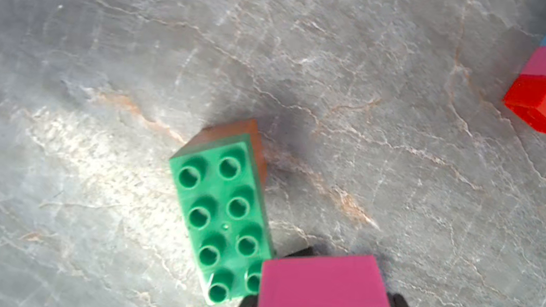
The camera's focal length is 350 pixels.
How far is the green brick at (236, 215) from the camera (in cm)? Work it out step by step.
Actual size ~ 3.1 cm
Edge pixels: (187, 228), (265, 209)
Size in the image = sqrt((265 - 187)**2 + (228 - 209)**2) = 80 px
Distance from the camera = focal length * actual size / size in the image = 350 * 3.1 / 80 = 13.6 cm
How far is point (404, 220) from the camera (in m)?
0.218
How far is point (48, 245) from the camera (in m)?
0.195
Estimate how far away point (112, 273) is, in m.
0.202
